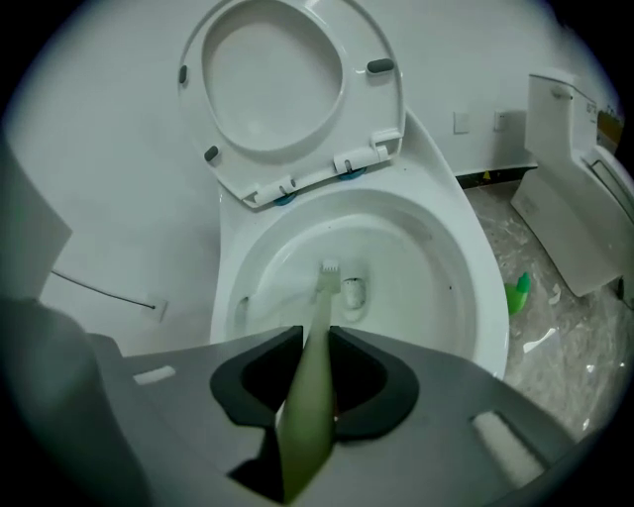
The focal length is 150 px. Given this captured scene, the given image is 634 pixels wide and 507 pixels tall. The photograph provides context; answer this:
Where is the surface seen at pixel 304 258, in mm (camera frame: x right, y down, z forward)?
(-24, 11, 301)

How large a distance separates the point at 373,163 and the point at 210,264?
2.597ft

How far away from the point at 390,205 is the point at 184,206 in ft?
2.765

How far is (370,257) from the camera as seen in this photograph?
259 millimetres

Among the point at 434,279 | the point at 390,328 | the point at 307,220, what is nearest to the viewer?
the point at 434,279

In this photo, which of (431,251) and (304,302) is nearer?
(431,251)

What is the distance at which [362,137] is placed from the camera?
0.629 ft

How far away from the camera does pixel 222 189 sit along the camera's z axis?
274 millimetres

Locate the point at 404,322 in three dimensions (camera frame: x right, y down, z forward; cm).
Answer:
(12.9, 10.1, 18.9)

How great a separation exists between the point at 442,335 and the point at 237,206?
1.396 ft

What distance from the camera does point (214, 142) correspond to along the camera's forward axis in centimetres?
20.4

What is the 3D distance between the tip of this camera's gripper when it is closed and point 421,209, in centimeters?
18.8

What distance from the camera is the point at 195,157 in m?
0.487

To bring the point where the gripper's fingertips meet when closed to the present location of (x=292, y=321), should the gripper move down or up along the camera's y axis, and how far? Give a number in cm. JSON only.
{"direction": "down", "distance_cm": 6.8}

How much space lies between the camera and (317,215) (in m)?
0.289

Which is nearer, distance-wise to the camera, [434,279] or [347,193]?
[434,279]

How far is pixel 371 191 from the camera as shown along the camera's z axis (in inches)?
8.58

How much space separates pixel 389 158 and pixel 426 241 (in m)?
0.142

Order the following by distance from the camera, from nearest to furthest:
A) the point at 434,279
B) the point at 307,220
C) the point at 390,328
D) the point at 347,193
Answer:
the point at 434,279, the point at 390,328, the point at 347,193, the point at 307,220

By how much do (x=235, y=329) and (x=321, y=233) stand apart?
23.4 cm

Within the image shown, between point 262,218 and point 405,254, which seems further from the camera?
point 262,218

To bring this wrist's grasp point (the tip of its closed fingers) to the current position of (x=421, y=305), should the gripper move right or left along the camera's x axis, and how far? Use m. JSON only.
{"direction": "right", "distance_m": 0.154}

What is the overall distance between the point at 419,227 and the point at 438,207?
49 millimetres

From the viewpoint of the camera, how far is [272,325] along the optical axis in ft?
0.819

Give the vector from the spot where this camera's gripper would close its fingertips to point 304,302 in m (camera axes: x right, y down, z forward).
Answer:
(-0.015, 0.037, 0.159)

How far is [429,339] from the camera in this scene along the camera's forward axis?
15.4cm

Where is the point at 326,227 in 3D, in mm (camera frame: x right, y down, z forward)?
(20, -54, 300)
